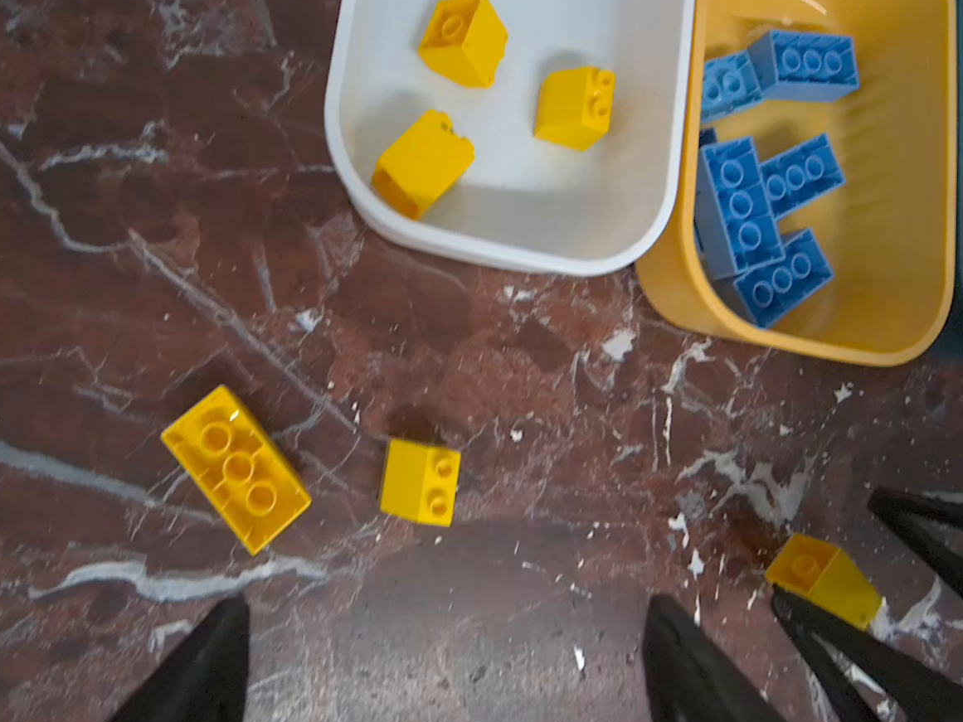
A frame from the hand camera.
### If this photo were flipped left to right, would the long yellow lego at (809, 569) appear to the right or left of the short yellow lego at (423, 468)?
left

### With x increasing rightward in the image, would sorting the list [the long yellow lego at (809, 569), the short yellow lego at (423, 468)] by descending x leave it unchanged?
yes

